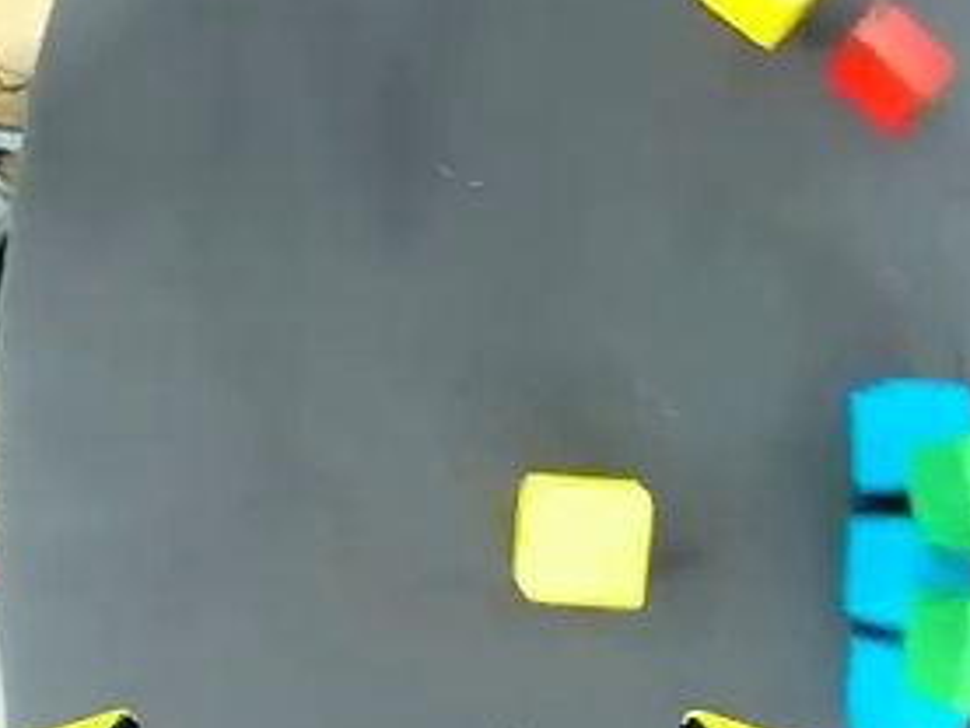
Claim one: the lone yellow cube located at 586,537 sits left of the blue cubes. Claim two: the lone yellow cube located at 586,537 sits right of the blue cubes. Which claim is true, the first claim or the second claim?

the first claim

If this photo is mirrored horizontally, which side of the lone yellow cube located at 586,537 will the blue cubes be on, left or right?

left

